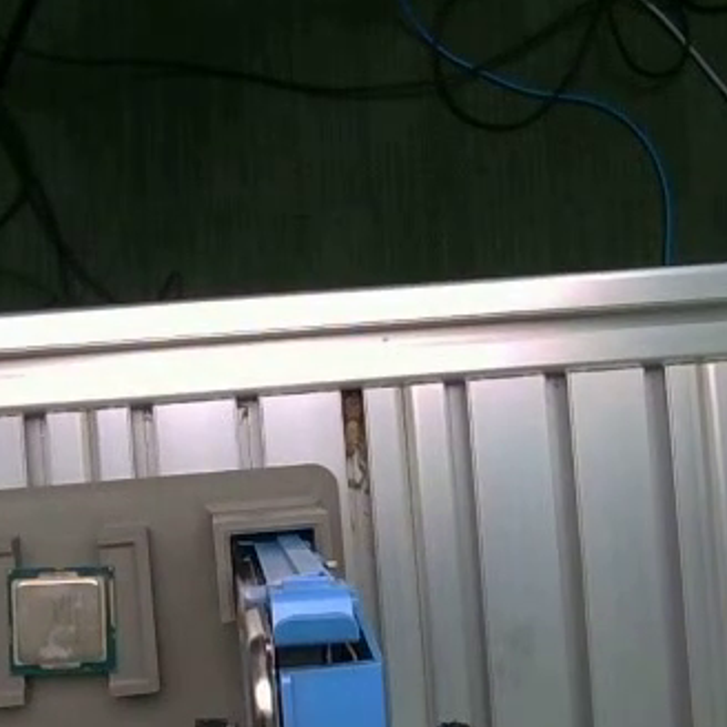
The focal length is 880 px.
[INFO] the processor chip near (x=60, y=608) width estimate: 35 mm
